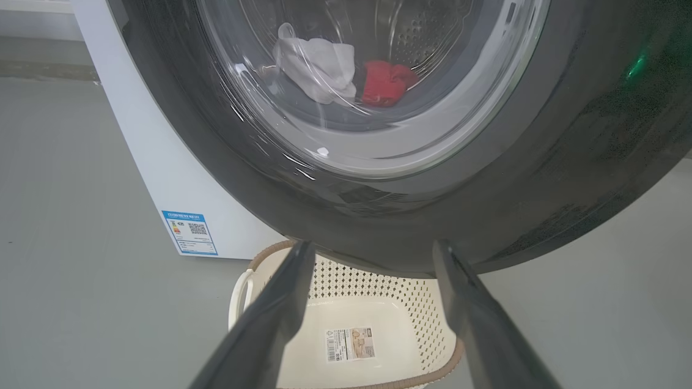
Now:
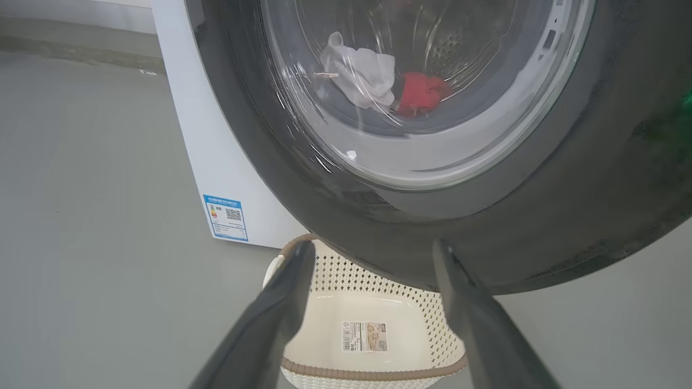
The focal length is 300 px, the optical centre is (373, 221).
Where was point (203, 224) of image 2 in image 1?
[167, 242]
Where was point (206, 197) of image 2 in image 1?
[165, 213]
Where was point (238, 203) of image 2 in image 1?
[200, 217]
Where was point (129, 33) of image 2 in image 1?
[78, 44]
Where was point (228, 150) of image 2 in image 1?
[180, 159]
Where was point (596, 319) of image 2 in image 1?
[585, 299]
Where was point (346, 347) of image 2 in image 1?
[331, 357]
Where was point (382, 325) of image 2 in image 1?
[367, 329]
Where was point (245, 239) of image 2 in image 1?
[214, 253]
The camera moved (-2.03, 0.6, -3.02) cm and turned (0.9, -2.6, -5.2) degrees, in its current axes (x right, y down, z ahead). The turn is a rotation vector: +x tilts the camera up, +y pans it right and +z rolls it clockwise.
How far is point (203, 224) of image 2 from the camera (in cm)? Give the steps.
Same point in image 1: (167, 242)
Lens distortion: small
Corrected for the turn = (167, 242) rotated by (-0.9, 2.6, 5.2) degrees = (185, 228)
Parallax in x = 185 - 203 = -18 px
Pixels from centre = 185 - 373 = -188 px
Depth = (focal length × move right - pixels from centre × move ahead) / parallax = (300 × (-2.03) - (-188) × (-3.02)) / (-18) = (-609 - 567.76) / (-18) = -1176.76 / (-18) = 65.4 cm
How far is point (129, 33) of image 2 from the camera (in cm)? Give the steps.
Same point in image 1: (78, 44)
Lens distortion: too large to triangulate
Depth ≈ 116.3 cm
